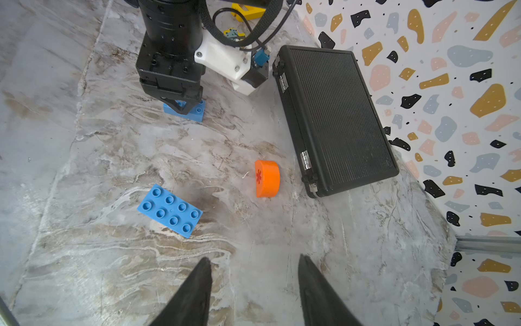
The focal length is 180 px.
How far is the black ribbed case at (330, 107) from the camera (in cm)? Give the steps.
Real size ≈ 29.0 cm
Endpoints: (313, 47), (354, 187)
Size in the image = √((354 - 313)² + (187 - 47)²) = 146 px
Depth = focal length · real size / size in the image = 180 · 29.0 / 146 = 35.8 cm
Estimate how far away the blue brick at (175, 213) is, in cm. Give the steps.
Real size ≈ 6.3 cm
Endpoints: (145, 196), (195, 225)
Size in the image = √((195 - 145)² + (225 - 196)²) = 58 px
Depth = focal length · real size / size in the image = 180 · 6.3 / 58 = 19.6 cm
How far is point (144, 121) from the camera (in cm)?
29.8
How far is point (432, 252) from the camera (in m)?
0.457
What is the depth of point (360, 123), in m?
0.387
